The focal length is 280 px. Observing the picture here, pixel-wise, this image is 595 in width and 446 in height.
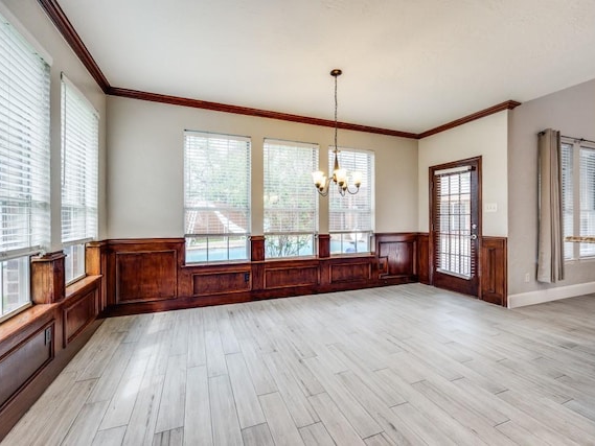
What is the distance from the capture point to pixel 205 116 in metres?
4.06

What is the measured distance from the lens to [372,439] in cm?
158

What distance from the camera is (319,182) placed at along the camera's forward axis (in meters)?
3.33

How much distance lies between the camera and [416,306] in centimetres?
398

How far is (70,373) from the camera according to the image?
2.31 meters

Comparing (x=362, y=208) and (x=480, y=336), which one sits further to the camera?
(x=362, y=208)

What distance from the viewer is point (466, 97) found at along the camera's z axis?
3.78 m

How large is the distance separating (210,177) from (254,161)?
27.4 inches

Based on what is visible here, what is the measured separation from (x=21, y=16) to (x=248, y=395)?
301 cm

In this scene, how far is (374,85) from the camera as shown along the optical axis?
3.47 meters

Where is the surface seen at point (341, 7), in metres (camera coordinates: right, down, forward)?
(0.35, -1.70, 2.19)

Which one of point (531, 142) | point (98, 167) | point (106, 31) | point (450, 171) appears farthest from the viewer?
point (450, 171)

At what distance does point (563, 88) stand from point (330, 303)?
163 inches

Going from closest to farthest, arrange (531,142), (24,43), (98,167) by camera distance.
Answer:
(24,43) → (98,167) → (531,142)

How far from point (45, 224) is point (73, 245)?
2.33 ft

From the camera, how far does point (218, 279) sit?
4.13 meters

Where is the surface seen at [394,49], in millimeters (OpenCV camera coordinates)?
(959, -1707, 2722)

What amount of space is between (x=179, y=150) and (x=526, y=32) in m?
4.03

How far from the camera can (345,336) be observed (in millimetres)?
2985

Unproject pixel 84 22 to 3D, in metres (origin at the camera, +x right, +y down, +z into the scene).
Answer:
(-1.83, -1.73, 2.44)

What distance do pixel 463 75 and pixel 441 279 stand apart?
131 inches

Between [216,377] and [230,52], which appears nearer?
[216,377]

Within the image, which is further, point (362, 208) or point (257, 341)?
point (362, 208)
